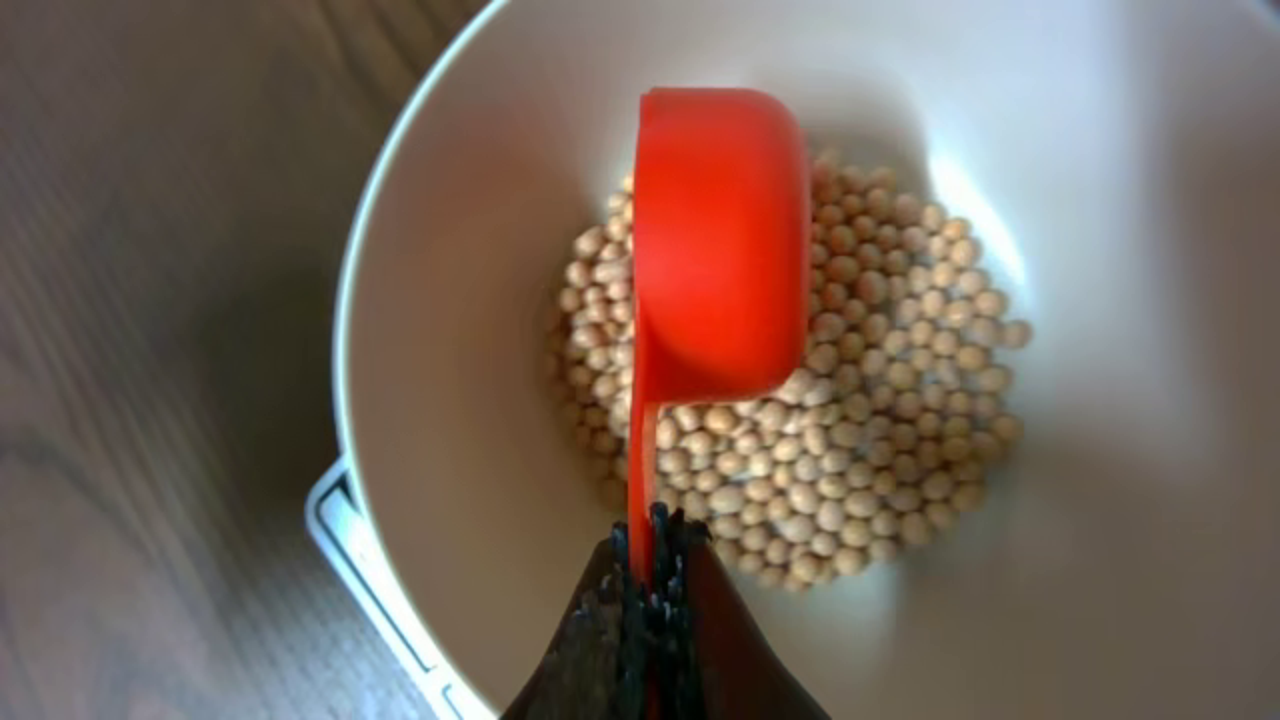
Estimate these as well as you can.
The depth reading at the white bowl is 121mm.
